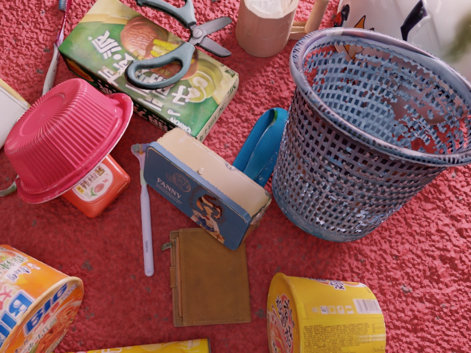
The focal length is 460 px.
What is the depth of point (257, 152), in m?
0.61
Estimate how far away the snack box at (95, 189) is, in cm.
63.9
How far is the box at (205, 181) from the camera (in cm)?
61.3
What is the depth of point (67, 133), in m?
0.56
